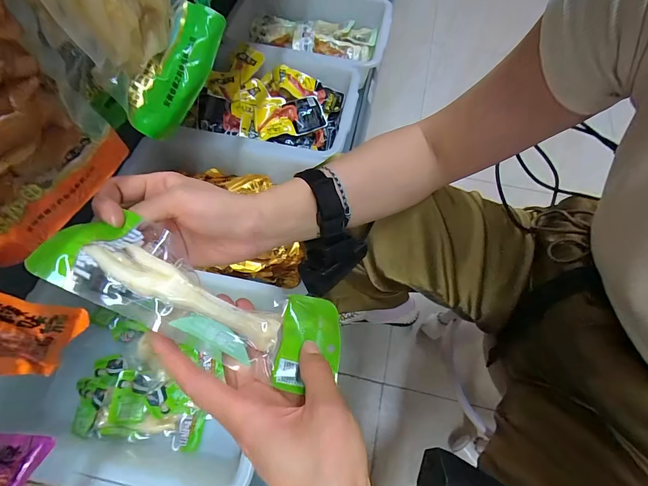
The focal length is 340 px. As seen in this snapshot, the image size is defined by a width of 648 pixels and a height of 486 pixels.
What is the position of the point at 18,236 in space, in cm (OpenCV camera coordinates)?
(-26.6, -0.6, 29.2)

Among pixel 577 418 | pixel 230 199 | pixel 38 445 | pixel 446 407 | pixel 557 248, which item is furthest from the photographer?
pixel 446 407

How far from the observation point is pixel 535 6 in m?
1.409

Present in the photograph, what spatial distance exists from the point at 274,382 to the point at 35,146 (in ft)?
0.858

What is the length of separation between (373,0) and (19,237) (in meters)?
0.952

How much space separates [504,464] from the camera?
1.177ft

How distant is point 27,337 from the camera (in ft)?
0.989

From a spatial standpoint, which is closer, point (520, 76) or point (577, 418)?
point (520, 76)

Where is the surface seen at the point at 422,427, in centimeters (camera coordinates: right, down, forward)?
(19.8, 37.1, 67.7)

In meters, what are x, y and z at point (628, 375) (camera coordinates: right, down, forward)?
(0.302, 0.132, 0.333)

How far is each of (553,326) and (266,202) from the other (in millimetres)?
354

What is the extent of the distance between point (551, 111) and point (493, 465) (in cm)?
35.9

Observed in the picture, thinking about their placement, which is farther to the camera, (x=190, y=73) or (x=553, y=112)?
(x=190, y=73)

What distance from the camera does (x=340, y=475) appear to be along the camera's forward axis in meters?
0.178

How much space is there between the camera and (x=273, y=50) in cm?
76.0

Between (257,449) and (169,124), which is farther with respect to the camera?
(169,124)

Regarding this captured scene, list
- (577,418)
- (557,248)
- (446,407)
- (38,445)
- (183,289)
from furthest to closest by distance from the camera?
(446,407)
(557,248)
(577,418)
(38,445)
(183,289)

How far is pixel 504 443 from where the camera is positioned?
0.375 m

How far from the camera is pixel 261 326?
23.3cm

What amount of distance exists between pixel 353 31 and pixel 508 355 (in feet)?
2.755

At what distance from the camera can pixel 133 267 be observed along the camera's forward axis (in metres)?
0.213

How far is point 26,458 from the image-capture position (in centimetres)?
31.1

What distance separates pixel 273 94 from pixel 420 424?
30.47 inches
